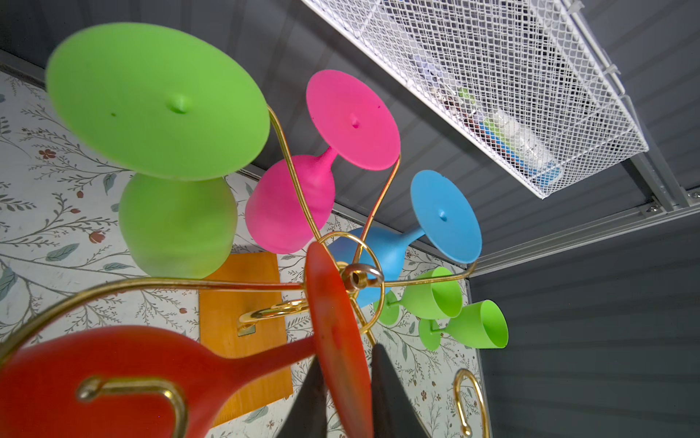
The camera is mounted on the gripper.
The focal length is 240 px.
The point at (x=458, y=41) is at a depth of 27 cm.
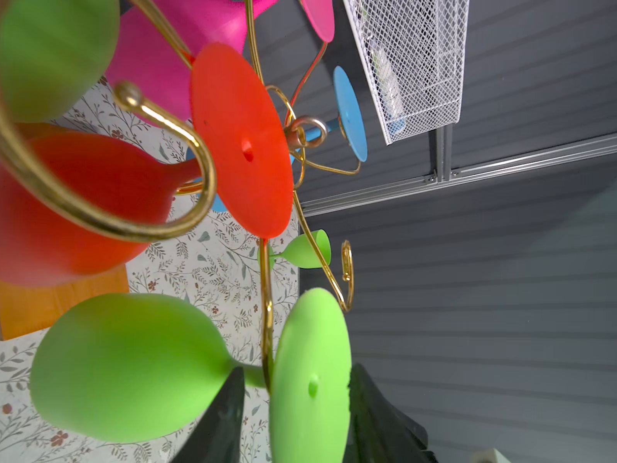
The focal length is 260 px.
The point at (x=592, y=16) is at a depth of 39 cm.
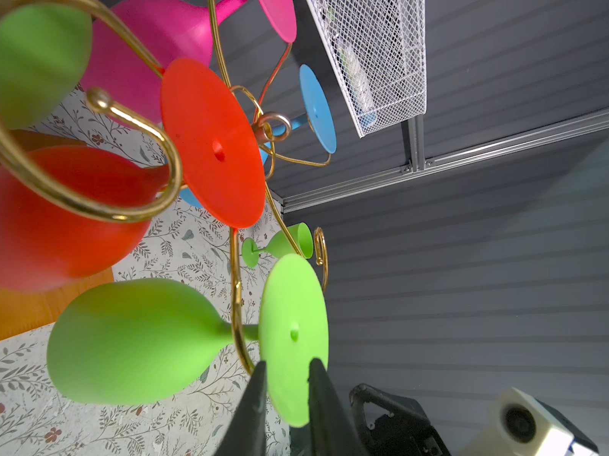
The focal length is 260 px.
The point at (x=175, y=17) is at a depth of 18 cm.
